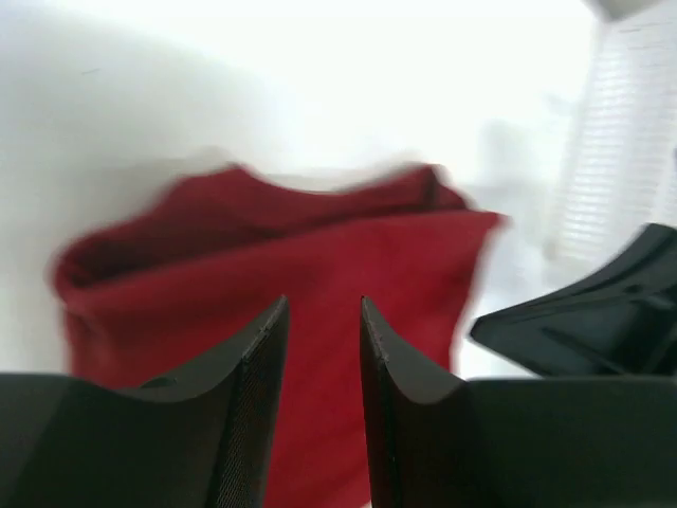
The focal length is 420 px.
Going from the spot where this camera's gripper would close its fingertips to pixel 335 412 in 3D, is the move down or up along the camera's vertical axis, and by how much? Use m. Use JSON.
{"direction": "down", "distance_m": 0.077}

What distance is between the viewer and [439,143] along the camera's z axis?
11.35 inches

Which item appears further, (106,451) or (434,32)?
(434,32)

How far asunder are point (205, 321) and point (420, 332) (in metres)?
0.161

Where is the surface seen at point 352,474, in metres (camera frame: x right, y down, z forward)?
(0.009, 0.144, 0.274)

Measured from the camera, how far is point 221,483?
0.227 ft

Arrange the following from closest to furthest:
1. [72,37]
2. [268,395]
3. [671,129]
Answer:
1. [268,395]
2. [72,37]
3. [671,129]

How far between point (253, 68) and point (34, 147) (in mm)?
92

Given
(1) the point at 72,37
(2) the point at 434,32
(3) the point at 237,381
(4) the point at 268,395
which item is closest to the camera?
(3) the point at 237,381

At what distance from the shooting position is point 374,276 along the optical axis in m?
0.246

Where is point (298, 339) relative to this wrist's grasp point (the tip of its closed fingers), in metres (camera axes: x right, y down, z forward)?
(-0.015, 0.026, 0.070)

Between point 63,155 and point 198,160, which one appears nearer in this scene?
point 63,155

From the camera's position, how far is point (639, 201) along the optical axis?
424 millimetres

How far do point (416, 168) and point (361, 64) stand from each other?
77 mm

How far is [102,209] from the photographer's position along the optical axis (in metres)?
0.154

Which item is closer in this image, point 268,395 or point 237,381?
point 237,381

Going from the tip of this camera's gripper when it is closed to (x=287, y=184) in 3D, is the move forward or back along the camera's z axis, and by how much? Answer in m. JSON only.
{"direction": "forward", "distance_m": 0.059}

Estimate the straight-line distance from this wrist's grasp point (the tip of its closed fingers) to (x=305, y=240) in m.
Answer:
0.062

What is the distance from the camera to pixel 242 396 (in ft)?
0.260

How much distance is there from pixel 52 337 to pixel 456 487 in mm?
163

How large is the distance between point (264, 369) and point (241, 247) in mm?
98

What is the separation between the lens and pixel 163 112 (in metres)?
0.162

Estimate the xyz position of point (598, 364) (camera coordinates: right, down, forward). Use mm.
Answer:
(136, 56, 216)

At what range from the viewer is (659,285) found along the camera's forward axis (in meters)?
0.198

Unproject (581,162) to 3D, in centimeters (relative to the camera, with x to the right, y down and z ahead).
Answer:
(27.8, -10.9, 47.1)

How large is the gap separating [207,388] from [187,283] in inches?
4.10

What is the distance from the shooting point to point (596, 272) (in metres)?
0.229
